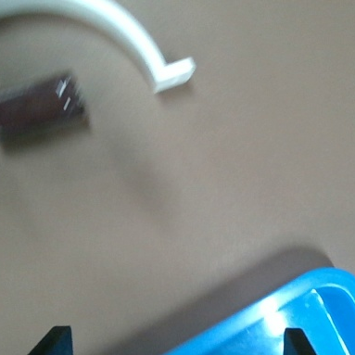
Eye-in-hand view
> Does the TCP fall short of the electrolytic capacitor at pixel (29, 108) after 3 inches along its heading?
no
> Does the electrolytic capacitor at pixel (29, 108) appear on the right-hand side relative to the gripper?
no
